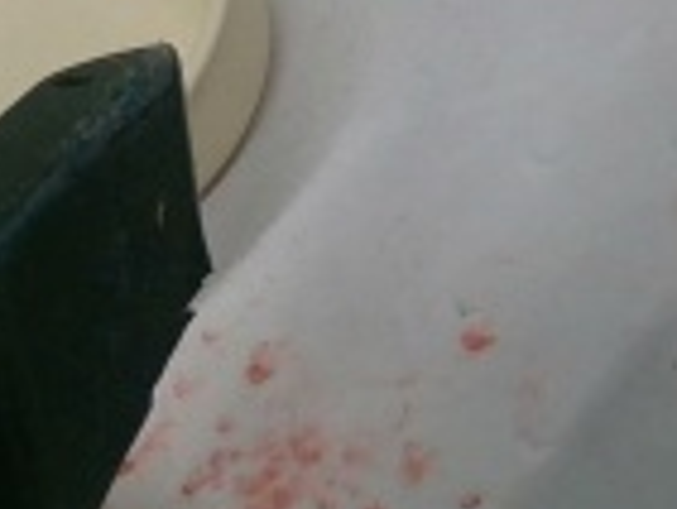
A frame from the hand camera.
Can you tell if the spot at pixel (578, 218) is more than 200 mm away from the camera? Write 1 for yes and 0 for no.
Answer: 0
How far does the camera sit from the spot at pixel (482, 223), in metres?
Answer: 0.147 m.
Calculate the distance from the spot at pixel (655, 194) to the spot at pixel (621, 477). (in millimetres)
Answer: Looks like 38 mm.
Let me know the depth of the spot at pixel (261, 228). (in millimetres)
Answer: Somewhere near 165 mm.
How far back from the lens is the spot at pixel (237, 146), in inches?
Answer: 6.8 in or so.
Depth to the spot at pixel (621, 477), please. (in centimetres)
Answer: I'd estimate 12.6 cm.
